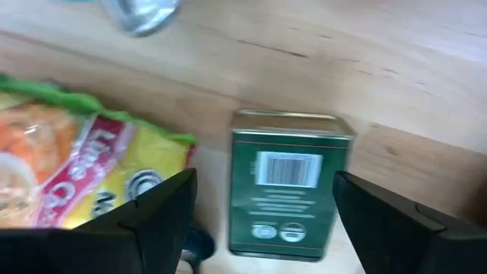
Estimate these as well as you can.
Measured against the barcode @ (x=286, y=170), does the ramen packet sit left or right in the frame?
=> Left.
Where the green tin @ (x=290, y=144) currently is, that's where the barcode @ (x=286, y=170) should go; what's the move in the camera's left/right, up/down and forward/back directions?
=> Right 0.001 m / up 0.013 m / back 0.006 m.
